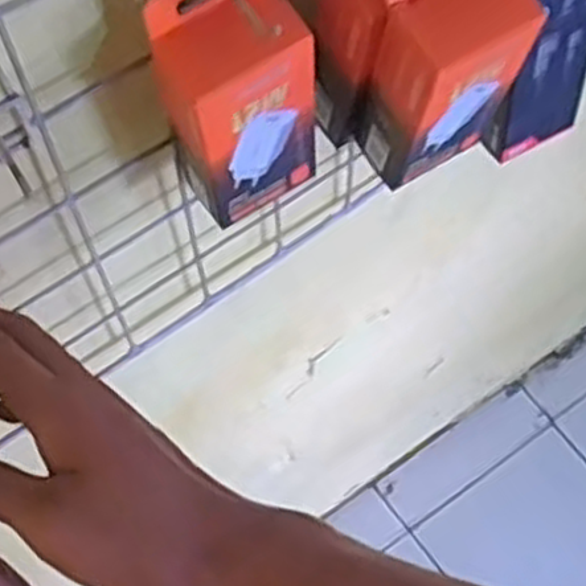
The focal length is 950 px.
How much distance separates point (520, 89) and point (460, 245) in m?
0.369

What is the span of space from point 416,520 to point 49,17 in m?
1.156

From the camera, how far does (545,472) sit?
1.455 meters

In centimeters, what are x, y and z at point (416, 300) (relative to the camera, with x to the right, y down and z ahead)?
(11.9, 0.9, 91.8)

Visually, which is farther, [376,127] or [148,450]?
[376,127]

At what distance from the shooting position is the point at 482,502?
4.707 feet

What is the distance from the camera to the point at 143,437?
345 millimetres

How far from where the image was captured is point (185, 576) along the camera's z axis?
1.058ft

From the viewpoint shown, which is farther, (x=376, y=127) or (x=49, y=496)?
(x=376, y=127)

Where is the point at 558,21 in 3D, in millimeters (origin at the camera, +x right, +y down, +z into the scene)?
(130, -131, 479)

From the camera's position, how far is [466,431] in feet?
4.836

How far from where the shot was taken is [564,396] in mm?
1492

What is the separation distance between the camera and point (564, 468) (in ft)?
4.771

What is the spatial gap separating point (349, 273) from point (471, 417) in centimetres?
76.2

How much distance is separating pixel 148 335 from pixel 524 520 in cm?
101.3

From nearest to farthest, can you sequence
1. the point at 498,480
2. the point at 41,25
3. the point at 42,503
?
the point at 42,503, the point at 41,25, the point at 498,480

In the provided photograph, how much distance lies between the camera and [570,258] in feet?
3.844

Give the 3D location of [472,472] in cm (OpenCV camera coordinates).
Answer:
(28.0, 28.1, 144.8)

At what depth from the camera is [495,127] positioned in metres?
0.534

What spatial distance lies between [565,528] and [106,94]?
1203 mm

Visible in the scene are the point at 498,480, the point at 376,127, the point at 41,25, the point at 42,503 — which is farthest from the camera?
the point at 498,480

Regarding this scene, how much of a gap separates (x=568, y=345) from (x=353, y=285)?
0.856 metres
